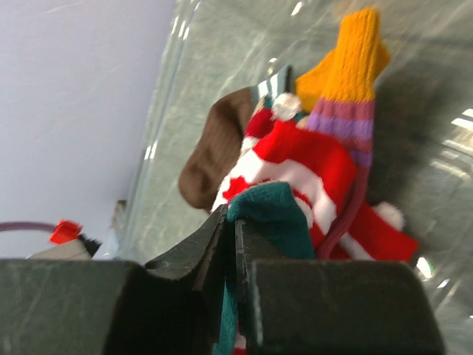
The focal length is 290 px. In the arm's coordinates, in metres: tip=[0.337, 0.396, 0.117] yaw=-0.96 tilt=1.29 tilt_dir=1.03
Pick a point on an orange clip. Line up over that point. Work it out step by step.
Orange clip: at (66, 232)
Where the gripper would land: (349, 218)
Gap right in the picture ≈ -0.152 m
Gap up in the picture ≈ -0.012 m
Picture right, in the arm's axes = (cos(yaw), sin(yaw)) = (cos(-0.96), sin(-0.96)) = (0.574, -0.819)
Picture up, in the arm's axes = (-sin(yaw), cos(yaw)) = (0.819, 0.574)
Move = gap right × picture right + gap up × picture up = -0.152 × (0.574, -0.819) + (-0.012) × (0.819, 0.574) = (-0.097, 0.118) m
Target = tip + move = (0.337, 0.396) + (-0.097, 0.118) = (0.240, 0.514) m
Distance to move = √((-0.097)² + 0.118²) = 0.153 m
Lined up before moving (within 0.02 m)? 0.153 ≥ 0.02, so no
